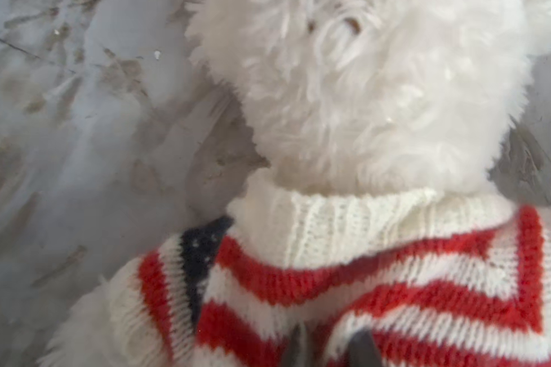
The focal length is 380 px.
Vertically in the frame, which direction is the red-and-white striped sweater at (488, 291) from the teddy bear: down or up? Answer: down
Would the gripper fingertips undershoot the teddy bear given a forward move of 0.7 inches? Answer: Yep
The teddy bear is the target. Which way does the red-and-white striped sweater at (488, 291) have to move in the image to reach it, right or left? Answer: left
